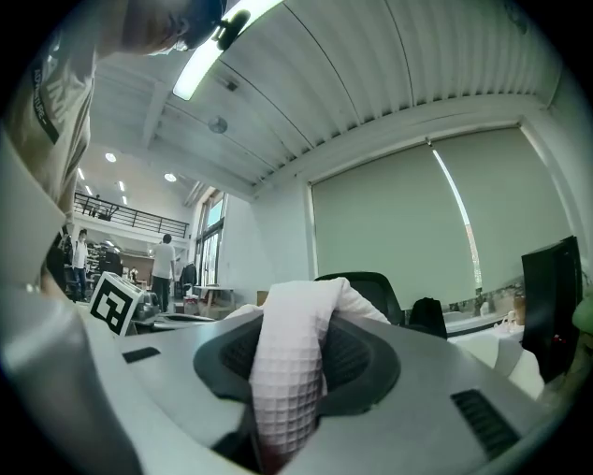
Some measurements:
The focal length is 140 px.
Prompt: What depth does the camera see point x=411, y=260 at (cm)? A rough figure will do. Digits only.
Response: 120

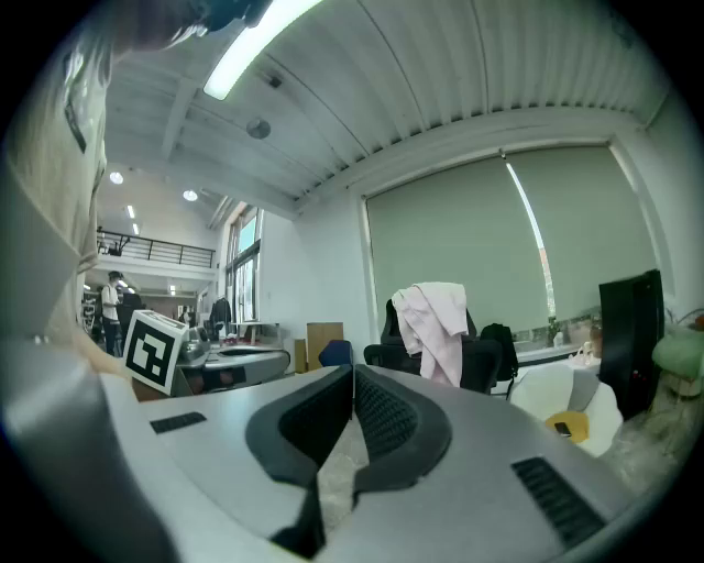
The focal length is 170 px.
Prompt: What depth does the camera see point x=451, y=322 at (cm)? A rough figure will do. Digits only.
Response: 40

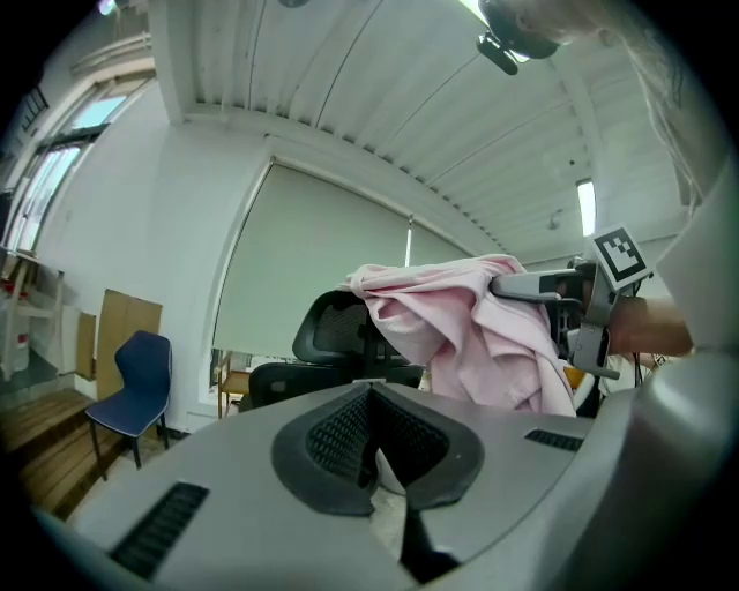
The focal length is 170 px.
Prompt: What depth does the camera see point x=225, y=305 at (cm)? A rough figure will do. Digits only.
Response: 116

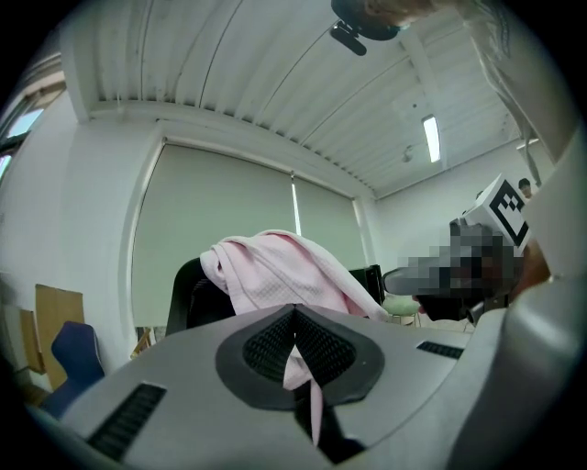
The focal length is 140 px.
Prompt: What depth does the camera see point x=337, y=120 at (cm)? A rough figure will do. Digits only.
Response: 154

